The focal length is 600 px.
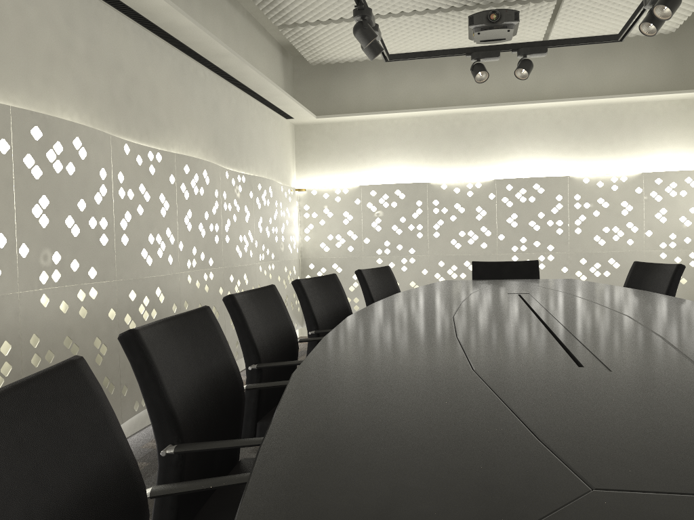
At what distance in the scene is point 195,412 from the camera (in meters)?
1.24

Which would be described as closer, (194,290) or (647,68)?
(194,290)

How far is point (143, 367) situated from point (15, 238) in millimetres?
1301

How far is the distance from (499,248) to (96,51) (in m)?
3.64

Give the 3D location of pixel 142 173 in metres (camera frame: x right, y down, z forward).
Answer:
(-1.00, -0.42, 2.95)

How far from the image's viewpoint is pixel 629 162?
202 inches

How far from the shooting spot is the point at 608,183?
5064 mm

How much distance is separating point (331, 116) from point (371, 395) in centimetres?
468

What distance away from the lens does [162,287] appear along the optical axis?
120 inches

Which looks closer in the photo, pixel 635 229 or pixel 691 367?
pixel 691 367

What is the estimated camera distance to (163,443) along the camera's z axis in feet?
3.60

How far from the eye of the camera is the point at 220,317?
3.80 metres

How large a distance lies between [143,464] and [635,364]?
205 cm

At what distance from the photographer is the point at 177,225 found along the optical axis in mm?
3262

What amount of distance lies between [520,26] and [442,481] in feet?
14.9

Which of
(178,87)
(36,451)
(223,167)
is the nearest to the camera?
(36,451)

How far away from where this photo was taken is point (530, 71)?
12.1 ft

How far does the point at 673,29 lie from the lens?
4.69 m

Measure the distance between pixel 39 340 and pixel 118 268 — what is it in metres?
0.57

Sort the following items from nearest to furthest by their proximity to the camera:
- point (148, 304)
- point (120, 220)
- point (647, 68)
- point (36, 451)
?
point (36, 451)
point (120, 220)
point (148, 304)
point (647, 68)

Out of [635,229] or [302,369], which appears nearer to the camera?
[302,369]

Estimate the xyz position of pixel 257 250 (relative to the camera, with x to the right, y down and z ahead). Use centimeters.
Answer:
(-67, -7, 450)

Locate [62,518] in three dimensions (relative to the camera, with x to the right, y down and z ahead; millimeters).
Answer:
(-321, 291, 677)
